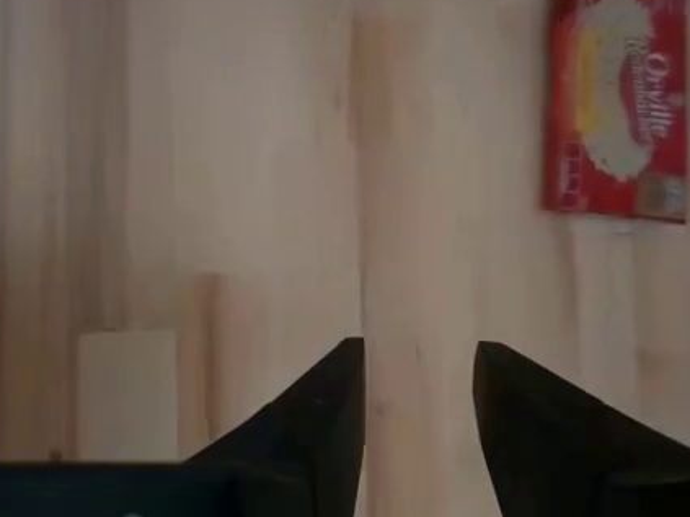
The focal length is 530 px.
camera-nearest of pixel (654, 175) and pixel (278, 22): Pixel (278, 22).
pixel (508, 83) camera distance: 31.1 cm.
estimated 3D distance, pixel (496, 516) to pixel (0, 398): 25.5 cm.
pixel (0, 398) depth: 23.1 cm.
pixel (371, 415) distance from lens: 27.4 cm.
